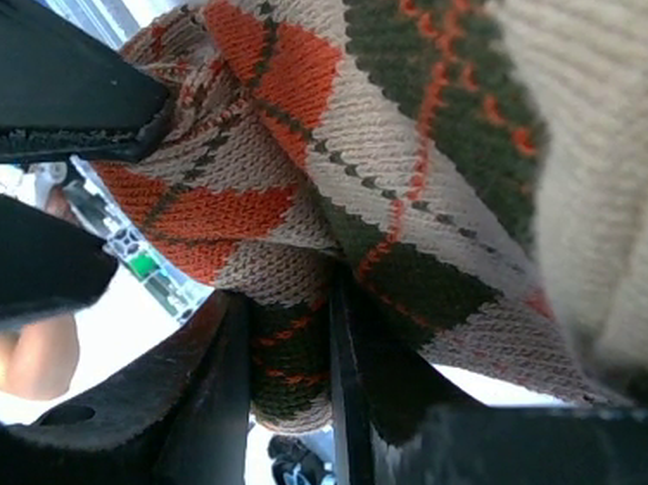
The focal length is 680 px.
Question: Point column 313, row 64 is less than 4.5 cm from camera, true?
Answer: no

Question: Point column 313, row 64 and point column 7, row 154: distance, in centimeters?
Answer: 4.2

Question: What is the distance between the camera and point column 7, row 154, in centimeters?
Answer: 8.8

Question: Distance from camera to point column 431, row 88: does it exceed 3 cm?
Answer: yes

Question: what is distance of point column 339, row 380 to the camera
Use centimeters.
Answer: 8.7

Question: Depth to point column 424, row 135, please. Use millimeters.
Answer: 72

